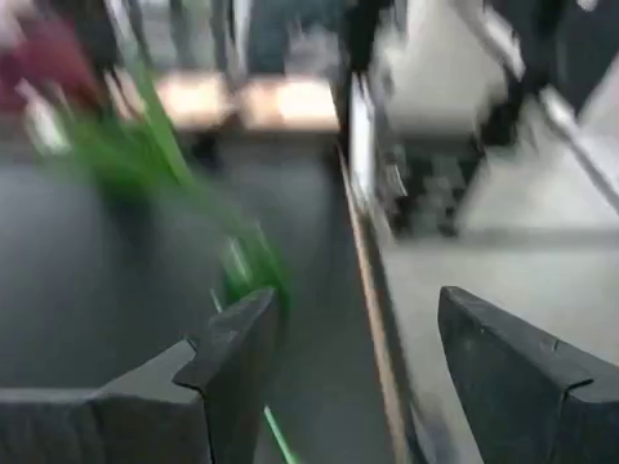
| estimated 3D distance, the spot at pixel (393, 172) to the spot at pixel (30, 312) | 19.8 inches. |
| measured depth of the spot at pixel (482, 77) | 109.0 inches. |
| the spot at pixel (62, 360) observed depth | 15.8 inches. |
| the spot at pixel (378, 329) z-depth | 17.4 inches. |
